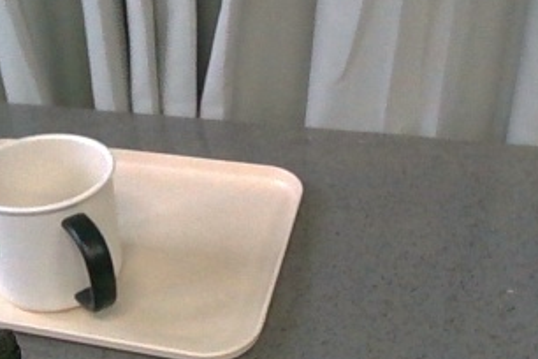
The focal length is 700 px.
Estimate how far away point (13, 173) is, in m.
0.483
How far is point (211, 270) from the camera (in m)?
0.502
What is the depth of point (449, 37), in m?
0.606
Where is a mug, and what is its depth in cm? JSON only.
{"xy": [39, 189], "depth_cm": 49.9}
